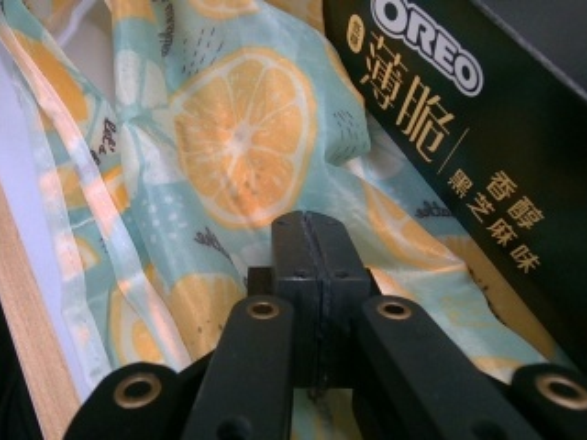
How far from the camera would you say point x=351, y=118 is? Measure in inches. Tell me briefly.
Maybe 5 inches.
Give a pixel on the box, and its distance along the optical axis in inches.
x=521, y=138, 3 inches
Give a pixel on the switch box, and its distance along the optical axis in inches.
The camera can't see the switch box from here.
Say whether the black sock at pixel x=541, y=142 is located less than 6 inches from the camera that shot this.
I can't see the black sock here.
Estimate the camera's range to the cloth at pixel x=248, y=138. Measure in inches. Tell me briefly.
That's 4 inches.
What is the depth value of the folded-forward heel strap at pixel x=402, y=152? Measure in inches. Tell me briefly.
No folded-forward heel strap in view, so I can't say.
